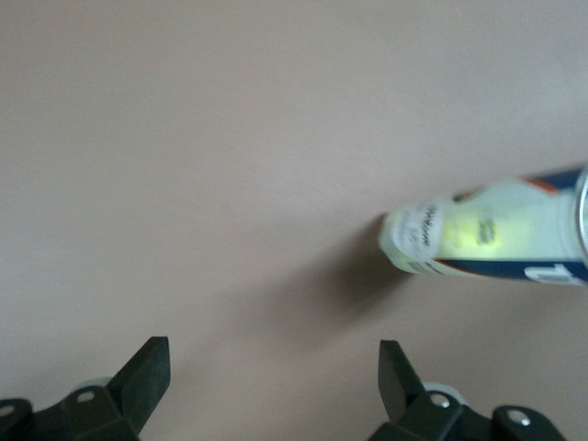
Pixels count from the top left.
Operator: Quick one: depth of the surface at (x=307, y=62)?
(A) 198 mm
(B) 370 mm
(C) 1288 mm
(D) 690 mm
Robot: B
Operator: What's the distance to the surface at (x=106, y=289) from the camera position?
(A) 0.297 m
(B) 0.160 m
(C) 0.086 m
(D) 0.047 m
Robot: A
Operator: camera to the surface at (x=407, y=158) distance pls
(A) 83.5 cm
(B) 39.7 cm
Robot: B
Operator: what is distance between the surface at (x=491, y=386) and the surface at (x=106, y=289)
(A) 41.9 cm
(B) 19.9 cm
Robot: A
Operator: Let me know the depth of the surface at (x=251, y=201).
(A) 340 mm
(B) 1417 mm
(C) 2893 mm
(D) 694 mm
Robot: A
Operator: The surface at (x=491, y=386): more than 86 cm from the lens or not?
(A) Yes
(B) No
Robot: B
